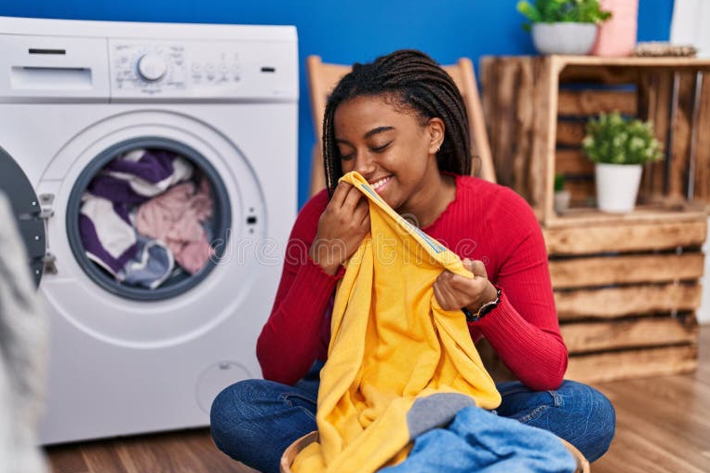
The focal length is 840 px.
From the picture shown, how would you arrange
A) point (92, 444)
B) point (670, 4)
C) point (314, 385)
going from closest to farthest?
point (314, 385)
point (92, 444)
point (670, 4)

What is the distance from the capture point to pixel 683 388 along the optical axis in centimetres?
244

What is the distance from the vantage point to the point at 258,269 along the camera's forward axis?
207 centimetres

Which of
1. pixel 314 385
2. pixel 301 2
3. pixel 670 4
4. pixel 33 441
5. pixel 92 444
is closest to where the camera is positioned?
pixel 33 441

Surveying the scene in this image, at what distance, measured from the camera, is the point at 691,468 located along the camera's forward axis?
189 centimetres

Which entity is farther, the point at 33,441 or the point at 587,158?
the point at 587,158

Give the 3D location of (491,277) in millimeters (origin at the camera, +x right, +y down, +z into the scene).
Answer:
(253, 77, 1560)

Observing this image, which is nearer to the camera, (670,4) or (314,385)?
(314,385)

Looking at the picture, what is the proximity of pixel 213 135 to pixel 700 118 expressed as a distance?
1.54m

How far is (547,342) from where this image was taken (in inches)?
56.4

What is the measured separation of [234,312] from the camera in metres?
2.07

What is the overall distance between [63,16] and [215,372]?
3.25ft

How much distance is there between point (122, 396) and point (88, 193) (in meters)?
0.49

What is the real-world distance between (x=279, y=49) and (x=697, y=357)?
1639 mm

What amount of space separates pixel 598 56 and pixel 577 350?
857 millimetres

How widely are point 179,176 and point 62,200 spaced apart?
0.28 m

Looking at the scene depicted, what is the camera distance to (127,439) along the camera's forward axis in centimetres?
207

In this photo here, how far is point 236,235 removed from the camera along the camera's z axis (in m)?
2.04

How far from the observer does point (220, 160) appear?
2.01 m

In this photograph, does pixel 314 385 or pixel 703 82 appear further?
pixel 703 82

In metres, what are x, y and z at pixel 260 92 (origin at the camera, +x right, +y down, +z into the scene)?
(-0.23, -0.34, 2.02)

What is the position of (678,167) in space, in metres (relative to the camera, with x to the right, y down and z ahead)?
(1.04, -0.22, 2.71)

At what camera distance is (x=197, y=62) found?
6.46 feet
